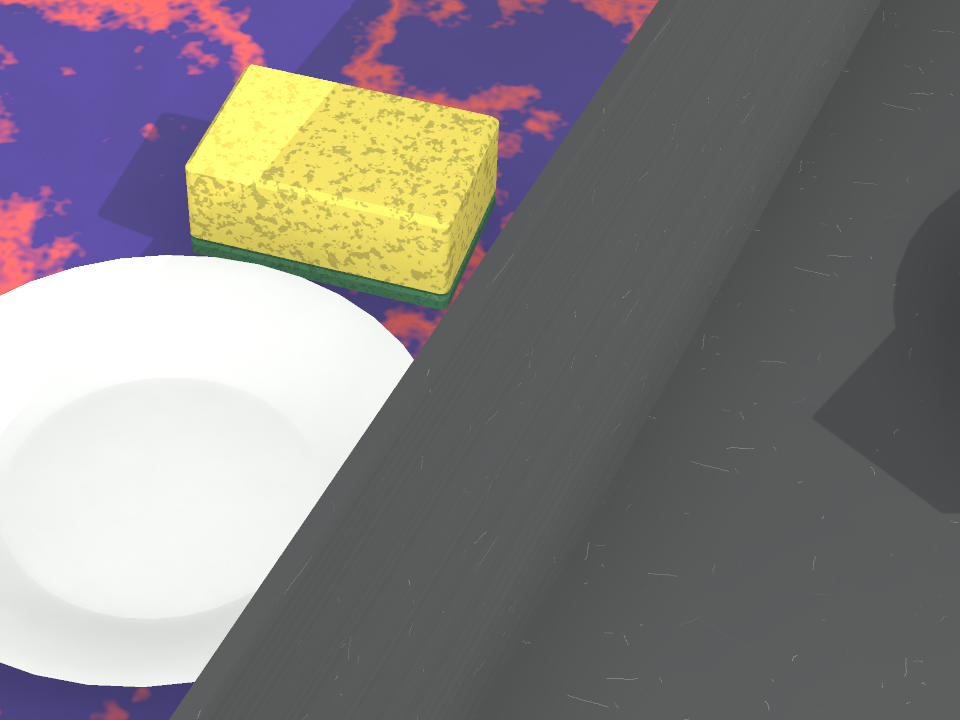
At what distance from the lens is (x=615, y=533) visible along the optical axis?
2.149 ft

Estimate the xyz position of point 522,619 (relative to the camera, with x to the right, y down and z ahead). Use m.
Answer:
(0.012, 0.071, 0.618)

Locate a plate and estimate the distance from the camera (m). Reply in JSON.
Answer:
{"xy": [166, 453], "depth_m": 0.670}

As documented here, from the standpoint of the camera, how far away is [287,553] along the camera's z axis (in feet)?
1.41

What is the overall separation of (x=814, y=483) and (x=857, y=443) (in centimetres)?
2.2

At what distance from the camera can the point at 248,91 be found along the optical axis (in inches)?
29.05

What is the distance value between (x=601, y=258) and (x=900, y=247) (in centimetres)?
20.8

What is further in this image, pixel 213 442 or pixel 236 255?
pixel 236 255

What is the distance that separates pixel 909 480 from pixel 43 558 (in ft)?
0.84

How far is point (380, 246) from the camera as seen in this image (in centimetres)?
71.0

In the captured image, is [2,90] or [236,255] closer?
[236,255]

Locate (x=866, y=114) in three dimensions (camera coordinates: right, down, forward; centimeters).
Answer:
(13.6, -8.7, 79.5)

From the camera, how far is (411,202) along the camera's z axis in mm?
702

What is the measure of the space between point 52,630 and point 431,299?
173 millimetres

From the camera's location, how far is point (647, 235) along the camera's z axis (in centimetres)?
60.9

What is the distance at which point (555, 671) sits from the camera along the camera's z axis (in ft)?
2.03

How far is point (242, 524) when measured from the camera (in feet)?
2.14

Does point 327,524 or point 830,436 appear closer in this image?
point 327,524
